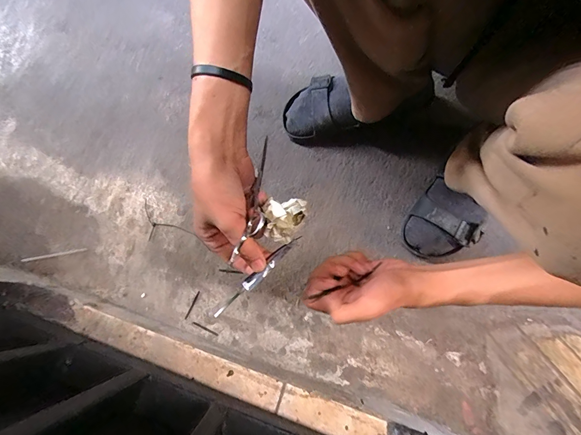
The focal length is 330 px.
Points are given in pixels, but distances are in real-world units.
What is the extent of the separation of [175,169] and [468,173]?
46.7 cm

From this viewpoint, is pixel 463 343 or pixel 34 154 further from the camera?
pixel 34 154

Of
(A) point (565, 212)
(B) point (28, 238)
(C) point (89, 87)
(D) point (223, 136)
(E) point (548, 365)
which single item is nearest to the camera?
(A) point (565, 212)

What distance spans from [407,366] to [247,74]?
0.471 meters

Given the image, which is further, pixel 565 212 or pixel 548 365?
pixel 548 365

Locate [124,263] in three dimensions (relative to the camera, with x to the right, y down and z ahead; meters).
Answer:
(-0.281, 0.078, 0.551)

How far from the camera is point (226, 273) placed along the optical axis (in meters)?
0.548

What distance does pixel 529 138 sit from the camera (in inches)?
7.61

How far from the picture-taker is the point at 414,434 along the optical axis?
16.05 inches

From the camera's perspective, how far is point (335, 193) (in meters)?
0.585

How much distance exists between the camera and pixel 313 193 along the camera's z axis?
58.3cm

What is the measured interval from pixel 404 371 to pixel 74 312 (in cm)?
48.8

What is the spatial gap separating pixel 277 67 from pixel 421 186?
0.355 metres

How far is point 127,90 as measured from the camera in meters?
0.633

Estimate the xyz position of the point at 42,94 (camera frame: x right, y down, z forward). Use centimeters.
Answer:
(-48.3, -24.1, 63.1)

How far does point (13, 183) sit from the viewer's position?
59.1cm

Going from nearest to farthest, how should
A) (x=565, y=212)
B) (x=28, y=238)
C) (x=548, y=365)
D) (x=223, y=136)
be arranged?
1. (x=565, y=212)
2. (x=223, y=136)
3. (x=548, y=365)
4. (x=28, y=238)

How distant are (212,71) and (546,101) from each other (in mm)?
266

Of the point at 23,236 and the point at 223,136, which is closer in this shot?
the point at 223,136

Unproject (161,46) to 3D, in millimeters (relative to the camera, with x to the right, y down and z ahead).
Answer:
(-262, -347, 662)

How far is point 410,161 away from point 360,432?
439 millimetres

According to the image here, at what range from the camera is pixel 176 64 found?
25.67 inches

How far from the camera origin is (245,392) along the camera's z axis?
0.426 meters
